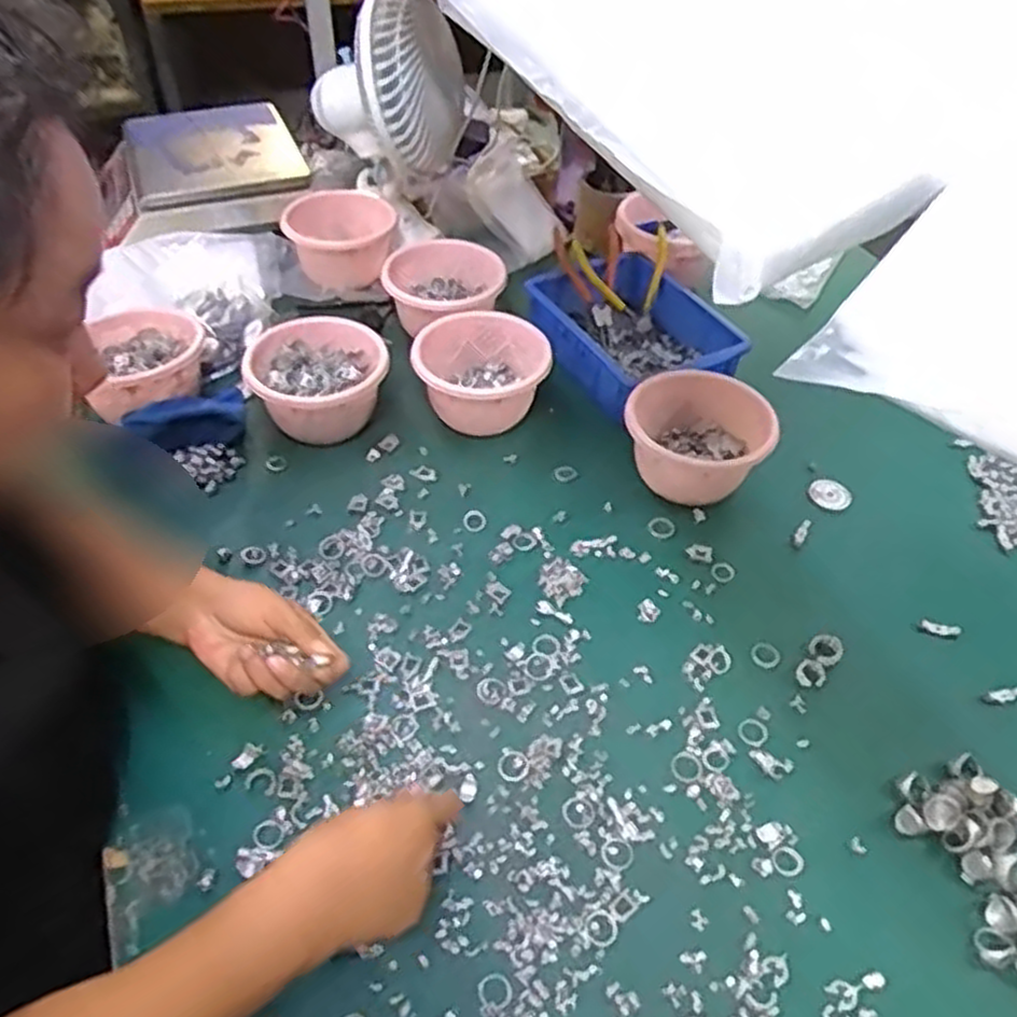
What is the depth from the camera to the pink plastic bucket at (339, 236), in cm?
110.4
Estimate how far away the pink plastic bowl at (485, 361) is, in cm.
92.3
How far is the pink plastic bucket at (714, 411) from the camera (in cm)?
85.8
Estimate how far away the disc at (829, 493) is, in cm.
87.7
